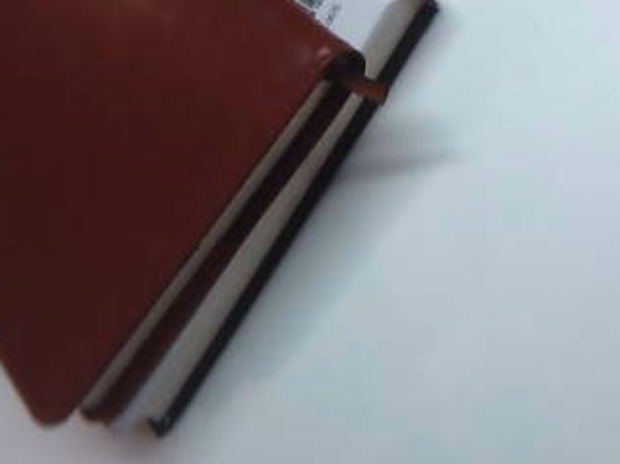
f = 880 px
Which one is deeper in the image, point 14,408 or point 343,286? point 14,408
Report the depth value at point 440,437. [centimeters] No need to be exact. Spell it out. twenty-six centimetres
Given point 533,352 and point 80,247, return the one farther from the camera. point 80,247
